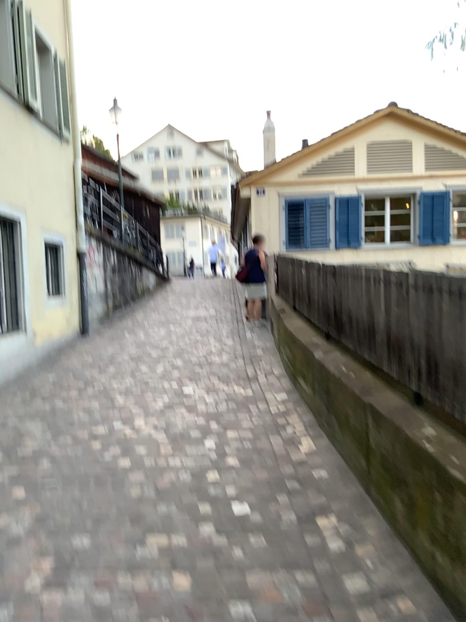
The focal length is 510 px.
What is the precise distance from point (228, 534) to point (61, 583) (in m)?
0.81

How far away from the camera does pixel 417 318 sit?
2426mm

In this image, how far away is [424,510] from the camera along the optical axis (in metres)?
2.08

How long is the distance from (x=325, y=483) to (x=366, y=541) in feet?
2.03

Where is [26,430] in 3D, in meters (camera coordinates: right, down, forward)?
(-1.56, 0.95, 3.90)

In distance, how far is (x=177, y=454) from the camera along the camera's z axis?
138 inches

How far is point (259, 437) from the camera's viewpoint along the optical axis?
3811 mm

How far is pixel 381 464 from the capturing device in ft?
8.47

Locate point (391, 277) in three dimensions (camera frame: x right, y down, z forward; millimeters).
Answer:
(847, -145, 2742)

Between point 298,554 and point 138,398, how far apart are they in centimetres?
262

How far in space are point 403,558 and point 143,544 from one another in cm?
120

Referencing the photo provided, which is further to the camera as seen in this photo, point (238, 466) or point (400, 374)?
point (238, 466)

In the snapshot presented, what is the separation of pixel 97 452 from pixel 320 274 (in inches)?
86.2

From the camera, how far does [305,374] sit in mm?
4395

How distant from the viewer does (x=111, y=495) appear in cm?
293

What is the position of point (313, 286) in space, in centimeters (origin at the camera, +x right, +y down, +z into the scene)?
(72, -15, 455)

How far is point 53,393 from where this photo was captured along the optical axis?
4949 mm

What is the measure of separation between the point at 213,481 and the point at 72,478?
853 millimetres

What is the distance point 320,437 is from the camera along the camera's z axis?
3740mm
